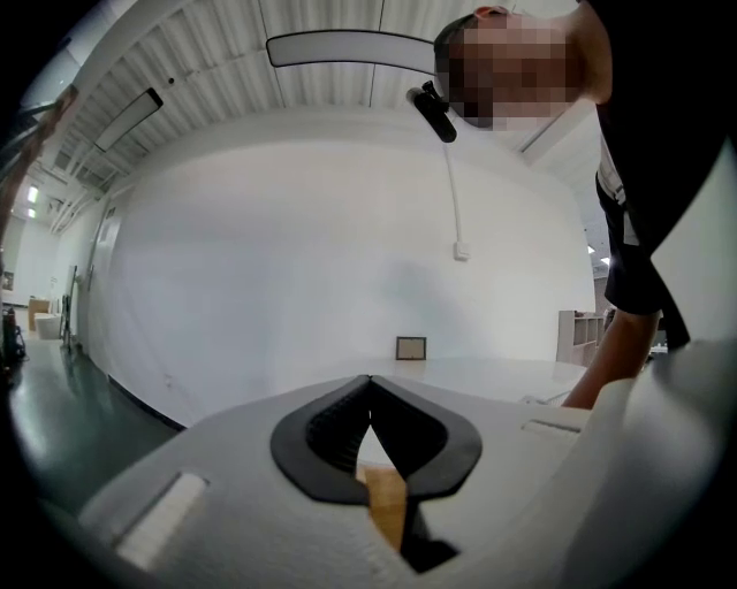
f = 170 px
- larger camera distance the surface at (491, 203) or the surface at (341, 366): The surface at (491, 203)
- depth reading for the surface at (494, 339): 92.5 cm
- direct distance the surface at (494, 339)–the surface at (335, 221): 119.8 cm
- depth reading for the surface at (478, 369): 87.0 cm
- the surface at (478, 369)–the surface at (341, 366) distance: 78.6 cm
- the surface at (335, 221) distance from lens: 93.6 cm
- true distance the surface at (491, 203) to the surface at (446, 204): 42.1 cm
